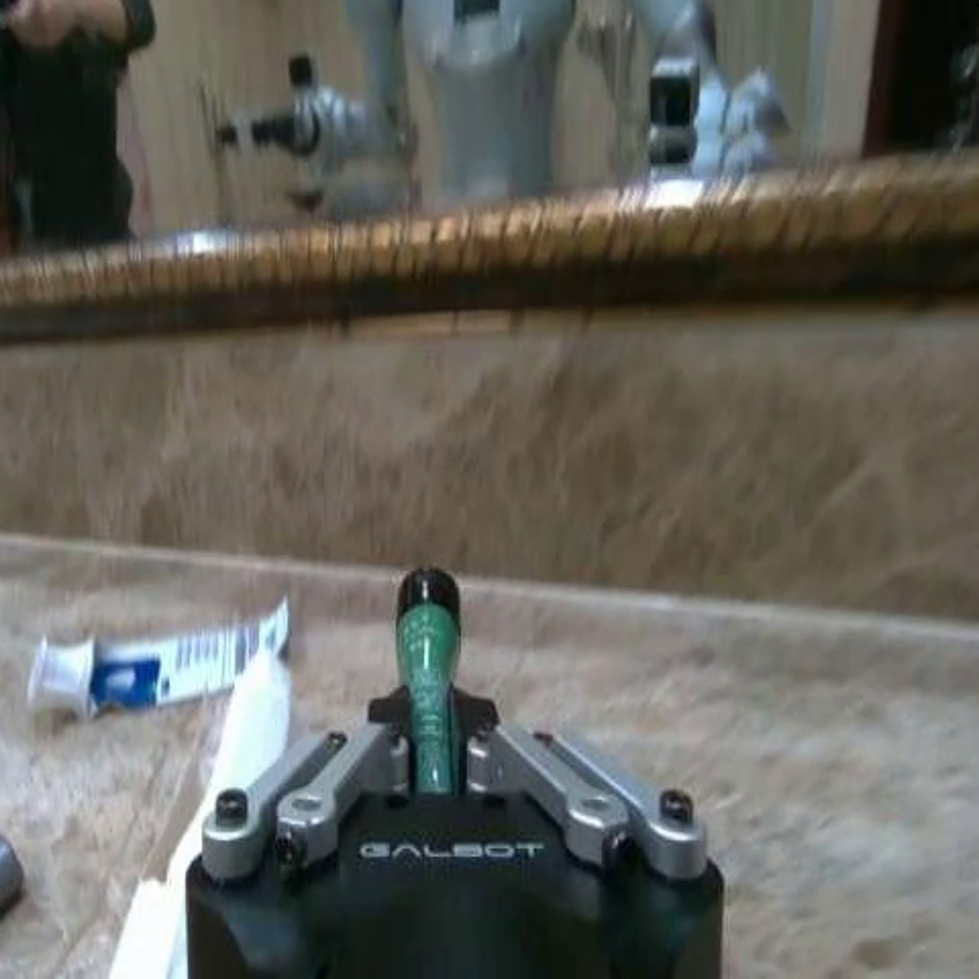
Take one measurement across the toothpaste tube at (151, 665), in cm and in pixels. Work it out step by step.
Real size ≈ 14.0 cm
Edge pixels: (30, 686), (283, 643)
Size in pixels = √((283 - 30)² + (686 - 643)²) = 257 px
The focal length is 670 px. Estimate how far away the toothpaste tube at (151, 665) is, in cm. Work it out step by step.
Depth = focal length × real size / size in pixels = 670 × 14.0 / 257 = 36.5 cm
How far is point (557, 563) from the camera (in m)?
0.411
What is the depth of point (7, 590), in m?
0.514
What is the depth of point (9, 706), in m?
0.400
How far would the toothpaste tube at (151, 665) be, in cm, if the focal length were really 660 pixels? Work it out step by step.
Depth = focal length × real size / size in pixels = 660 × 14.0 / 257 = 36.0 cm
